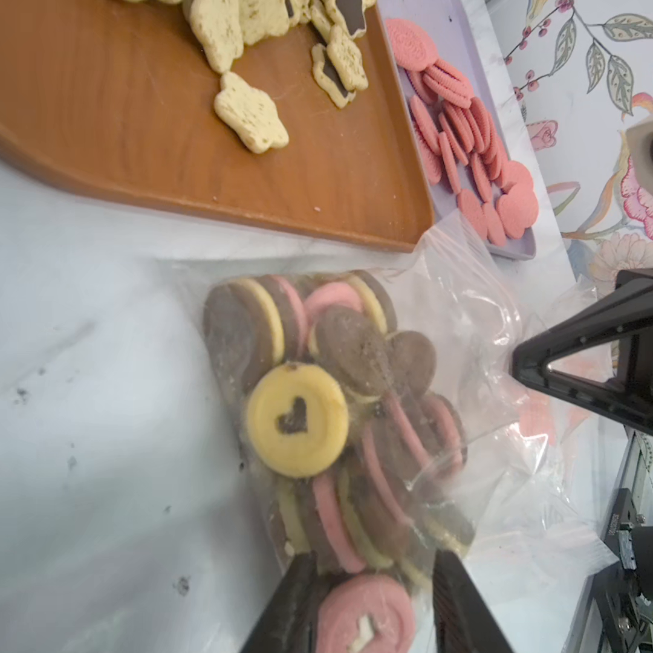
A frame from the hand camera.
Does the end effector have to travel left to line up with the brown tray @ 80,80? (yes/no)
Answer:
yes
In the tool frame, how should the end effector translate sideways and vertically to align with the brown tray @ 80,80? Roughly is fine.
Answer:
3in to the left, 4in up
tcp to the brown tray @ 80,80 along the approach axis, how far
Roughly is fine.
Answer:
approximately 3in
